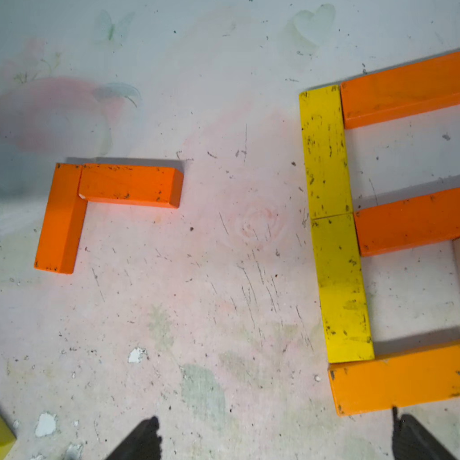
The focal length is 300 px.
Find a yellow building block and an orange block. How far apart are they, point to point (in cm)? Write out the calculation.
Yellow building block: pixel (323, 133), depth ≈ 21.6 cm
Orange block: pixel (441, 82), depth ≈ 20.3 cm
Difference across the image ≈ 8.2 cm
Depth difference = 21.6 - 20.3 = 1.3 cm
Straight-line distance = sqrt(difference across the image^2 + depth difference^2) = sqrt(8.2^2 + 1.3^2) = 8.3 cm
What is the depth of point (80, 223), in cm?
26.8
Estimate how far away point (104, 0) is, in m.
0.305
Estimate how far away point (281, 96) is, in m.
0.244
